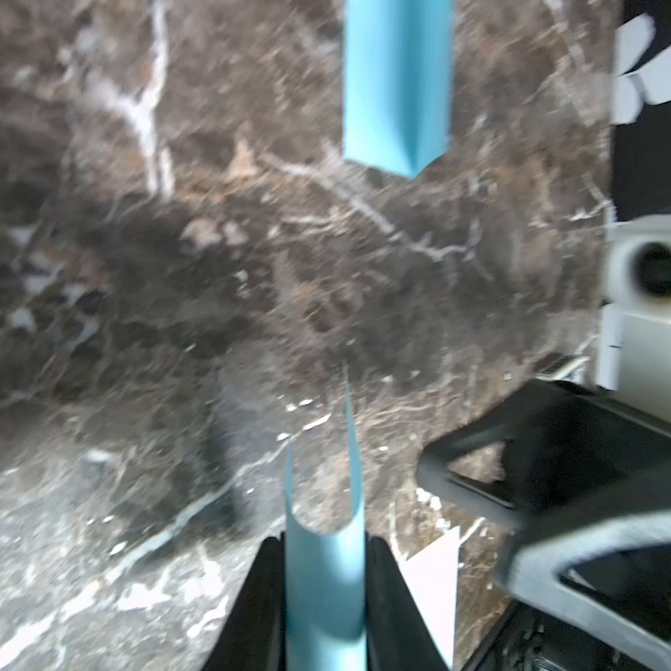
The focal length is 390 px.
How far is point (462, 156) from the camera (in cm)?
27.9
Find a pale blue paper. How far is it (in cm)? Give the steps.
Pixel: (313, 611)
Endpoints: (285, 538), (364, 537)
Size in the image = √((364 − 285)² + (538 − 537)²) = 79 px
Real size ≈ 1.4 cm
Distance = focal length × real size ÷ size in the image = 390 × 1.4 ÷ 79 = 6.9 cm
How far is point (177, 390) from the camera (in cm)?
14.9
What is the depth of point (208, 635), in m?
0.17
